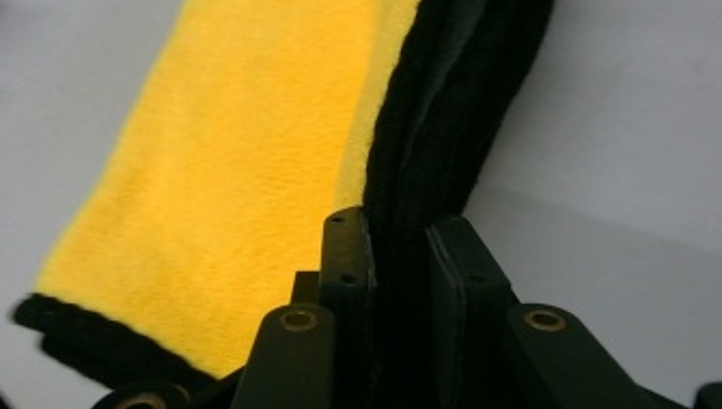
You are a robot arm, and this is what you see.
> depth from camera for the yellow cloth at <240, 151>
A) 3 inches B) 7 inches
B
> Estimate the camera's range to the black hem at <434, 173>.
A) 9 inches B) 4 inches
B
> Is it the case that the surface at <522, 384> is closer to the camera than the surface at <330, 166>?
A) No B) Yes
B
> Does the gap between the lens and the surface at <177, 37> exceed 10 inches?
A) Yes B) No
B
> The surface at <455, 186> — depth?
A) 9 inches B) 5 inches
B
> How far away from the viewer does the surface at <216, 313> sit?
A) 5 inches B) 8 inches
A
